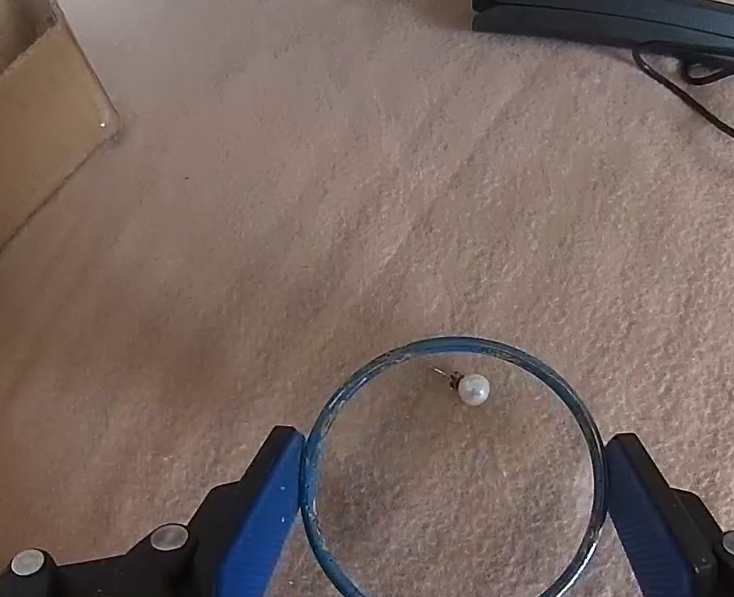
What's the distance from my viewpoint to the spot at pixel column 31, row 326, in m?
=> 0.173 meters from the camera.
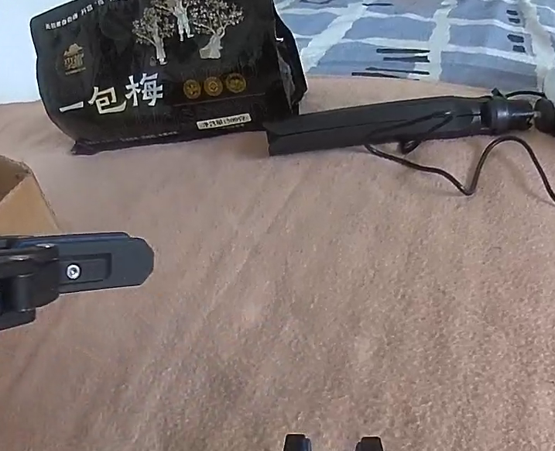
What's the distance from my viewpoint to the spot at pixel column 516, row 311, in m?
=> 0.213 meters from the camera.
